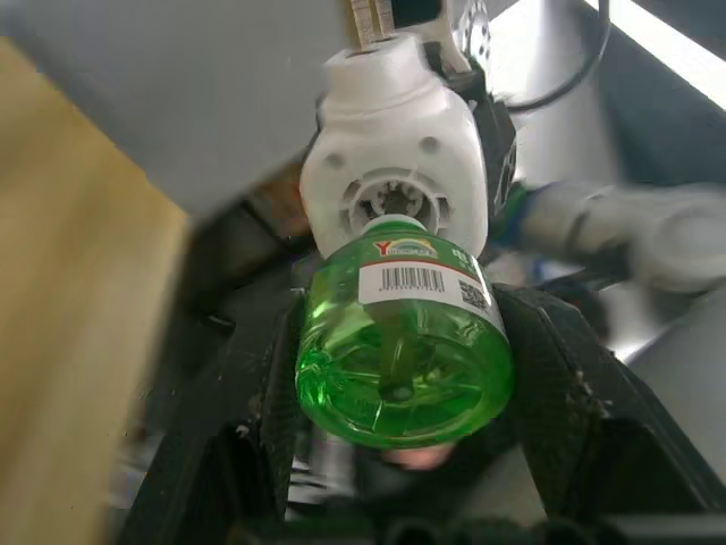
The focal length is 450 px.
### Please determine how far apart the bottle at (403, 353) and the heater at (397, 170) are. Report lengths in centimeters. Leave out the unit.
5.5

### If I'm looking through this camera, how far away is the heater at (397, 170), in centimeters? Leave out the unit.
11.7

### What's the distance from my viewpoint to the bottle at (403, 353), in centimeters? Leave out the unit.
7.9

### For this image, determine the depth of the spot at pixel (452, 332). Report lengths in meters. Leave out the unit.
0.076

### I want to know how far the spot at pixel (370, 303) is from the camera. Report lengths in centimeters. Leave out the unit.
7.6

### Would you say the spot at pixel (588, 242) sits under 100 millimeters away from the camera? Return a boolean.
False

